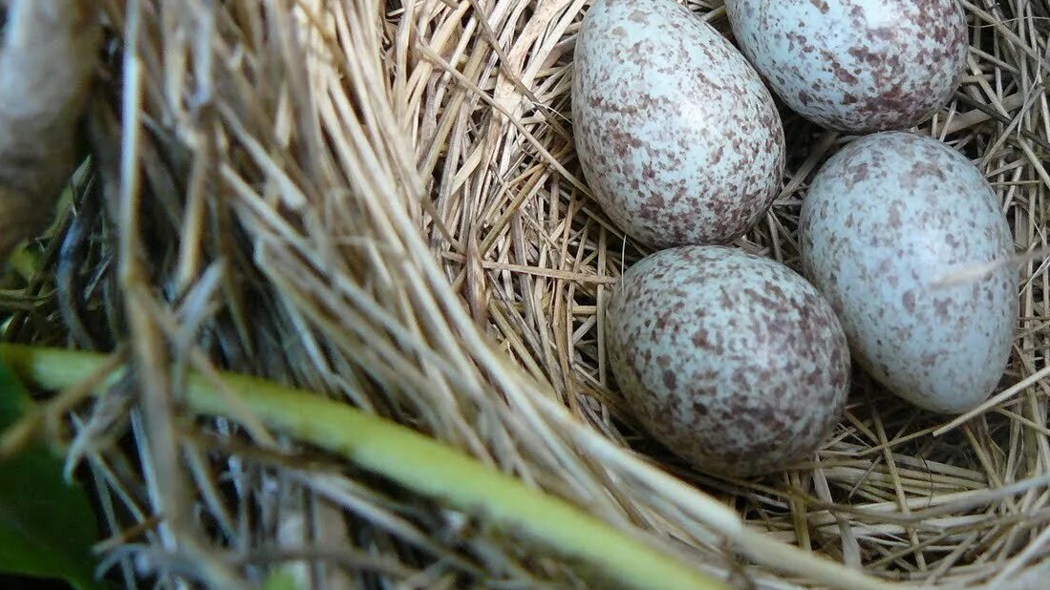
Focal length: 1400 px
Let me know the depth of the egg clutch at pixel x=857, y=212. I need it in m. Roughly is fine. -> approx. 0.11 metres
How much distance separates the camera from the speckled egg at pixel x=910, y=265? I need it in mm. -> approx. 102 millimetres
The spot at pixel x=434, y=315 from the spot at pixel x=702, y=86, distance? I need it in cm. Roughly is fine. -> approx. 3 centimetres
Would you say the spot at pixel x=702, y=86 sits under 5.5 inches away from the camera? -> yes
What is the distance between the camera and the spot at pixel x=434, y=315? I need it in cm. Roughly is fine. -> approx. 8 centimetres
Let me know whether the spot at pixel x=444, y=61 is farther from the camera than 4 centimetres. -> yes
